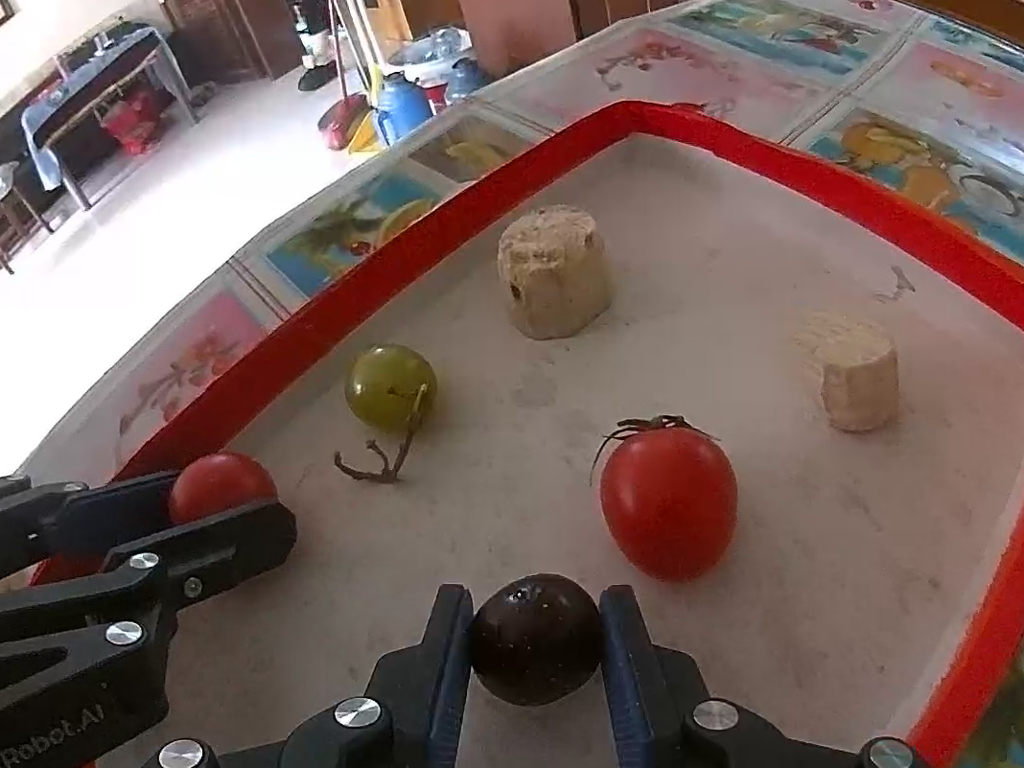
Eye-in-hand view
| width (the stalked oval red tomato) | 1.2 inches. |
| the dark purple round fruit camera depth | 4.2 inches. |
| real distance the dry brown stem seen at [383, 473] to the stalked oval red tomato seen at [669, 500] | 3.3 inches. |
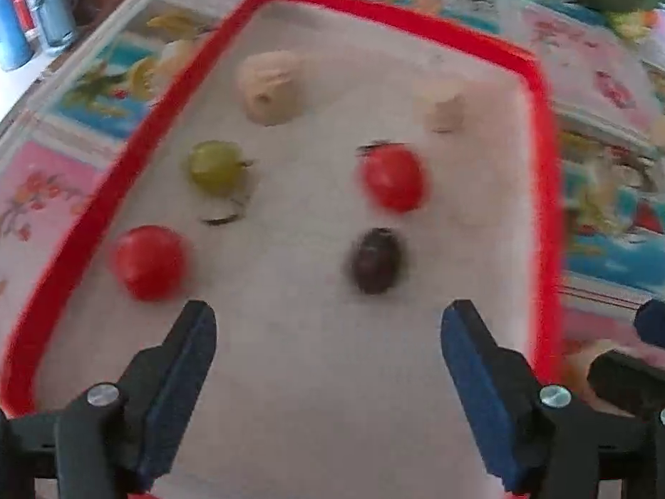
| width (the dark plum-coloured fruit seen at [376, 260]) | 0.9 inches. |
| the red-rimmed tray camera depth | 8.8 inches. |
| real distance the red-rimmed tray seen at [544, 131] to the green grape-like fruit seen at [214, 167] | 7.0 inches. |
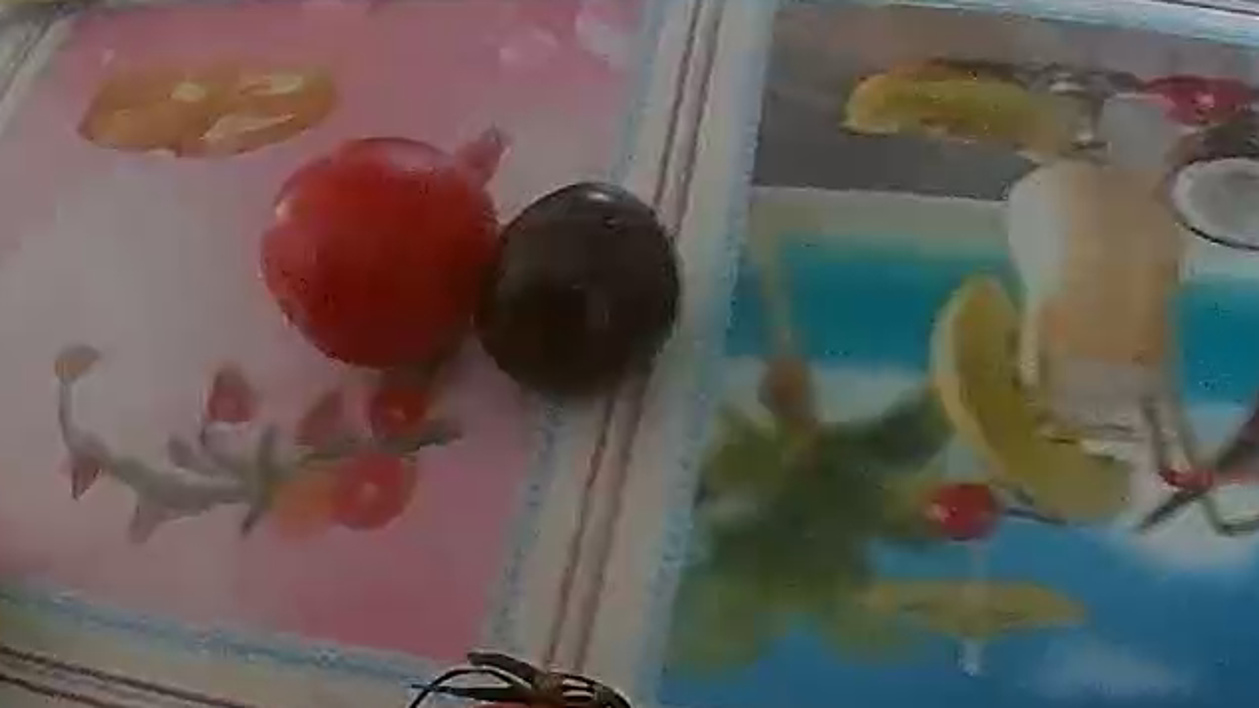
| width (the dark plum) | 1.0 inches. |
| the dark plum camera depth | 5.9 inches. |
